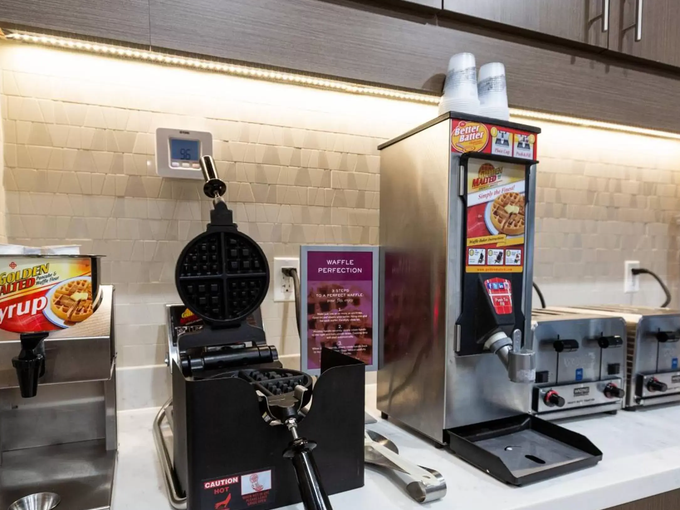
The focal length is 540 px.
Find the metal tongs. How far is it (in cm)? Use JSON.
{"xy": [408, 471], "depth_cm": 78.1}
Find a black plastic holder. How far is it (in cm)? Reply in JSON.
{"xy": [257, 447], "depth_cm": 71.7}
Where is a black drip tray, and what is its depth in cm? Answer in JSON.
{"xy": [523, 448], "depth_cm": 90.2}
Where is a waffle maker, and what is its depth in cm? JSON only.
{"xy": [250, 393], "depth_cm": 70.7}
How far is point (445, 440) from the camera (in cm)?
92.6
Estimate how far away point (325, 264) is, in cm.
99.9
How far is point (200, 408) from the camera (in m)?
0.683
